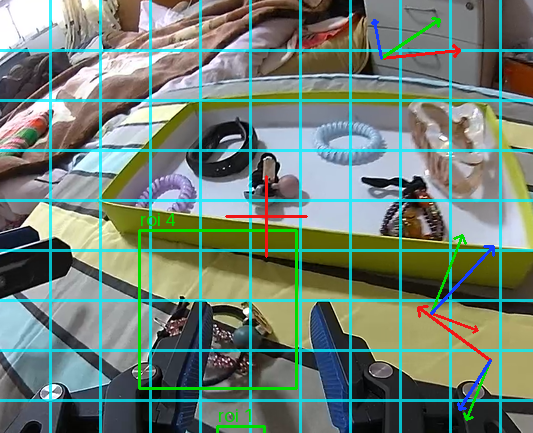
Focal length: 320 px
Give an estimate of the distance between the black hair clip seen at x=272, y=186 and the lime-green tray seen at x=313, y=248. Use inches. 2.3
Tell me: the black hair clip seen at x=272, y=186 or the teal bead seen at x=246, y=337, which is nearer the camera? teal bead
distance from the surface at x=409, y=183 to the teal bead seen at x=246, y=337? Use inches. 5.1
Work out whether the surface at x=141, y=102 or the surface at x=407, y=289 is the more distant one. surface at x=141, y=102
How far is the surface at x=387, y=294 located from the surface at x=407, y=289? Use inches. 0.4
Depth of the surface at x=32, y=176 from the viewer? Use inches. 19.8
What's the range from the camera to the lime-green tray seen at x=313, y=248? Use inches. 6.3
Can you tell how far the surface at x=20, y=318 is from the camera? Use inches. 7.5
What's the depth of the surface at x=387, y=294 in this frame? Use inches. 5.9
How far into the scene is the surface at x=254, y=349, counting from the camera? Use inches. 5.5
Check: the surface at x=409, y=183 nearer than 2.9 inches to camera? no
